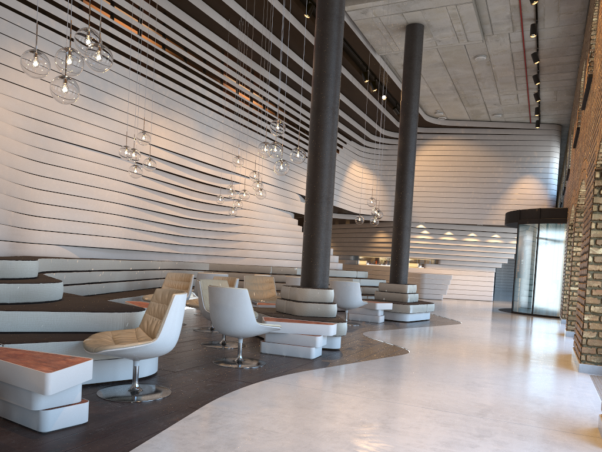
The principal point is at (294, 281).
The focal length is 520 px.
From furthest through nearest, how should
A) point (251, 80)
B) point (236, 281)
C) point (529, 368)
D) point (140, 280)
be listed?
1. point (251, 80)
2. point (140, 280)
3. point (236, 281)
4. point (529, 368)

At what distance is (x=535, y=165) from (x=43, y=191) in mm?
15768

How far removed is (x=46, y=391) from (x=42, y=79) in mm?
5633

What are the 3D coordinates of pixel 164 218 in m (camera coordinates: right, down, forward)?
(-2.46, -1.21, 9.79)

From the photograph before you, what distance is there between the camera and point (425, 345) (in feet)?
23.2

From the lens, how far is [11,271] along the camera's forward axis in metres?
4.51

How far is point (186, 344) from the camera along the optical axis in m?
6.11

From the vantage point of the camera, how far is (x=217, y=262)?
11591 mm

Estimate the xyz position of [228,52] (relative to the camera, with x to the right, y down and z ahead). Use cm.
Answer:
(-135, -469, 1058)

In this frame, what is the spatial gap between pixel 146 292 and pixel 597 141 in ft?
22.3

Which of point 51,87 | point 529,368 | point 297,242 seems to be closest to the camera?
point 51,87

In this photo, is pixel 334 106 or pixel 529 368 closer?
pixel 529 368

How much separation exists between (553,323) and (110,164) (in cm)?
961

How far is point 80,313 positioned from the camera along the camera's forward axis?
160 inches

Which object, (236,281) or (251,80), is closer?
(236,281)

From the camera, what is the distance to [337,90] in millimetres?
6703

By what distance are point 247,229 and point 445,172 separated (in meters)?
9.34

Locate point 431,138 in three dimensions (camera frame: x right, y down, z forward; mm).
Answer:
(4758, -4986, 18024)

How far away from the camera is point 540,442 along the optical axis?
10.5ft

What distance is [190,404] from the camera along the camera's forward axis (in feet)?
11.9

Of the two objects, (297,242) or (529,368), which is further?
(297,242)

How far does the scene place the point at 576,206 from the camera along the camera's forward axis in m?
8.95

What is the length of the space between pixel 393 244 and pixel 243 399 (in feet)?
24.9
